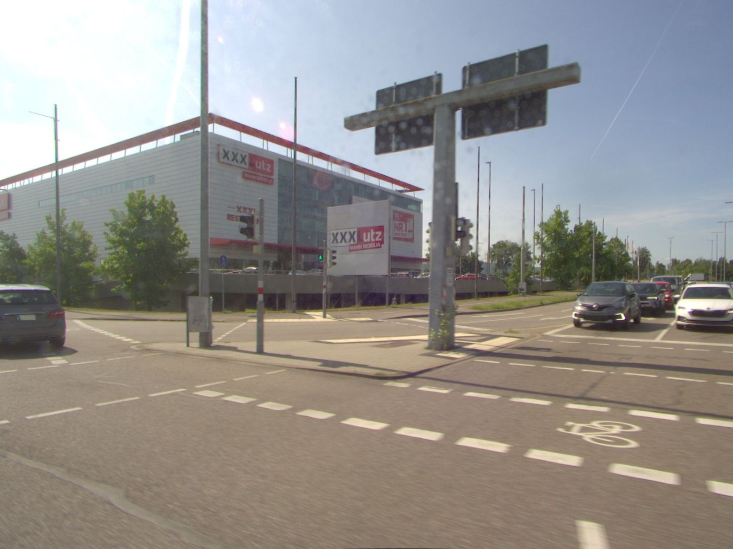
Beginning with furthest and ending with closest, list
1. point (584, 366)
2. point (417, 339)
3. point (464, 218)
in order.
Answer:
point (417, 339)
point (464, 218)
point (584, 366)

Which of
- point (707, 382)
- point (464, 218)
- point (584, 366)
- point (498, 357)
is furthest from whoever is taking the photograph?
point (464, 218)

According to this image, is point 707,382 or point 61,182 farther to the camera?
point 61,182

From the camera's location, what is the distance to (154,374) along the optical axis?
27.1 feet

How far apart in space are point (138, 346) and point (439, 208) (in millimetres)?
8424

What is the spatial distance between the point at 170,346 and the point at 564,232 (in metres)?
53.2

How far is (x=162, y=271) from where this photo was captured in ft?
102

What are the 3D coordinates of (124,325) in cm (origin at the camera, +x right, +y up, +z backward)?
(-930, -189, -1805)

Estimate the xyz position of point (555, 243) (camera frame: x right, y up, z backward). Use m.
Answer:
(23.74, 3.80, -55.15)

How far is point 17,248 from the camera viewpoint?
46.4m

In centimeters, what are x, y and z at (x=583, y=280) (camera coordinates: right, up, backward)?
(3470, -84, -6956)

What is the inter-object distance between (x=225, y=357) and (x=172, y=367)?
1240 mm

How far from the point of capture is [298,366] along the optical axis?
885 centimetres

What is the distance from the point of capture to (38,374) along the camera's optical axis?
8.27 m

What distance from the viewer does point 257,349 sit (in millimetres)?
11075

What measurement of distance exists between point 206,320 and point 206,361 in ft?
8.15

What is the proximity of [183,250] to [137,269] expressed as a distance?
11.7 feet

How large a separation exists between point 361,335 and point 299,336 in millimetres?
1900

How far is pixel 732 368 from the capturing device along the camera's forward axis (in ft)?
25.8

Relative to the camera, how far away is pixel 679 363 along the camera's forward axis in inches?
337

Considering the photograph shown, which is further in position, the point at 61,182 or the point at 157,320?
the point at 61,182

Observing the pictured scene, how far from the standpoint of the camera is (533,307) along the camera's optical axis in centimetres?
2882

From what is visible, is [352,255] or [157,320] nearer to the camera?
[157,320]
